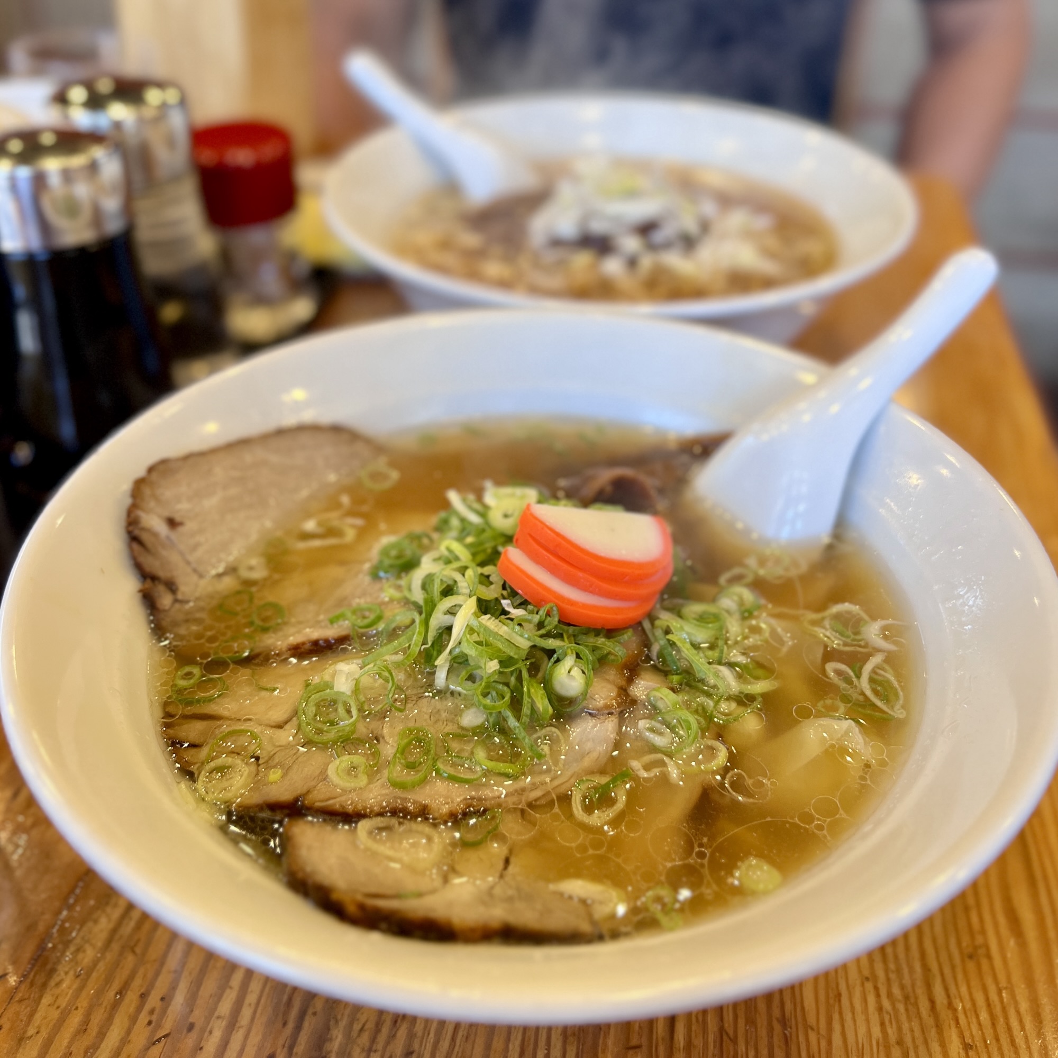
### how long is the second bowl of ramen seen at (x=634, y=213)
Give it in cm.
~20.9 cm

